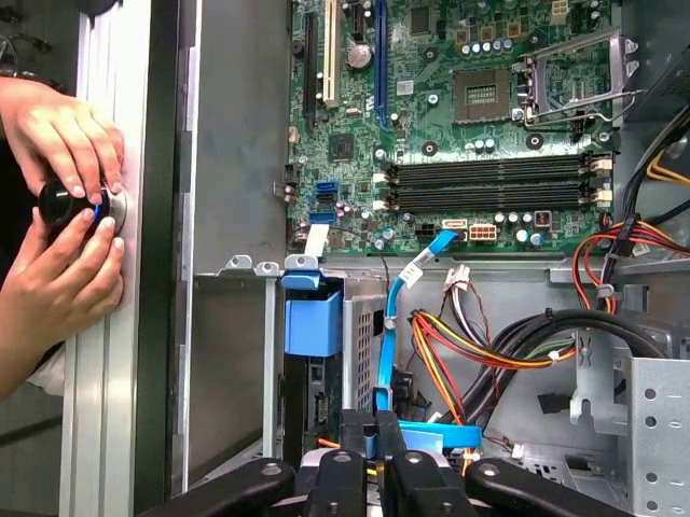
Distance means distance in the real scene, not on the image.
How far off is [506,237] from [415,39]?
173mm

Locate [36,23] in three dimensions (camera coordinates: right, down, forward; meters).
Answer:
(-1.199, -0.936, 1.639)

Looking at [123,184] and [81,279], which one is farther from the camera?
[123,184]

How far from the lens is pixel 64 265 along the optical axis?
15.68 inches

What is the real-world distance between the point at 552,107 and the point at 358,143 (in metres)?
0.14

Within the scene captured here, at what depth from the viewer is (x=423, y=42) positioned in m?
0.33

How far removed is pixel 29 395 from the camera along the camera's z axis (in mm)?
1421

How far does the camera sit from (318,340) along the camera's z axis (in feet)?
0.66

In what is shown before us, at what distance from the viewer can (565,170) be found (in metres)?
0.29

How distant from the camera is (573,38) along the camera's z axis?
0.30 m

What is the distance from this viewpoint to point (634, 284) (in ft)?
0.80

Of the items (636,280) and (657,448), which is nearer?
(657,448)

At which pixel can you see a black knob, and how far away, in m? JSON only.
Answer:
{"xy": [77, 199], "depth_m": 0.401}

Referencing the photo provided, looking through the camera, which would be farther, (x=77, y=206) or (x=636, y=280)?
(x=77, y=206)

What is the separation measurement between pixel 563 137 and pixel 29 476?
181.3cm

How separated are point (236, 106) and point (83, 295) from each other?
0.820ft

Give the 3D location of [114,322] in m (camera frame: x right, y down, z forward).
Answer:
(-0.239, 0.061, 0.439)

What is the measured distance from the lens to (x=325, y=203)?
1.155 feet

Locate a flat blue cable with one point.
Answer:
(388, 353)
